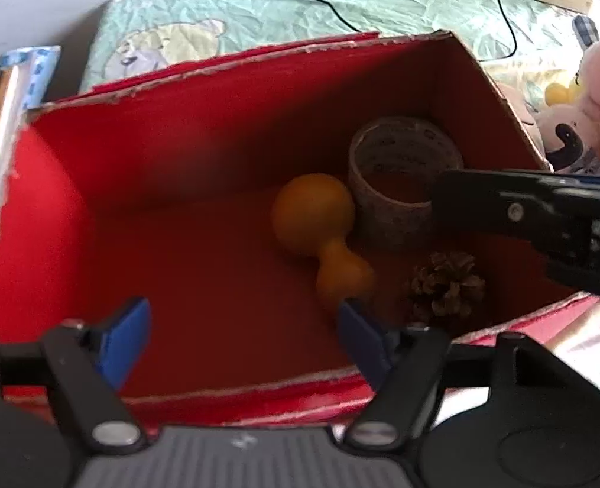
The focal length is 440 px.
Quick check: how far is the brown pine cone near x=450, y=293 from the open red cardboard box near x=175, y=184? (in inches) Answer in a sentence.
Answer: In the real scene, the brown pine cone near x=450, y=293 and the open red cardboard box near x=175, y=184 are separated by 8.4 inches, point to point.
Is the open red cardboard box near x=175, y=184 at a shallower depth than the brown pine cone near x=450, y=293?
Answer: Nope.
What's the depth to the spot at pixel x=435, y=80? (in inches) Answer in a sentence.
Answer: Along the camera's viewing axis, the spot at pixel x=435, y=80 is 11.1 inches out.
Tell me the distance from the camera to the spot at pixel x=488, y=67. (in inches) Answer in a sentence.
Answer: Along the camera's viewing axis, the spot at pixel x=488, y=67 is 16.3 inches out.
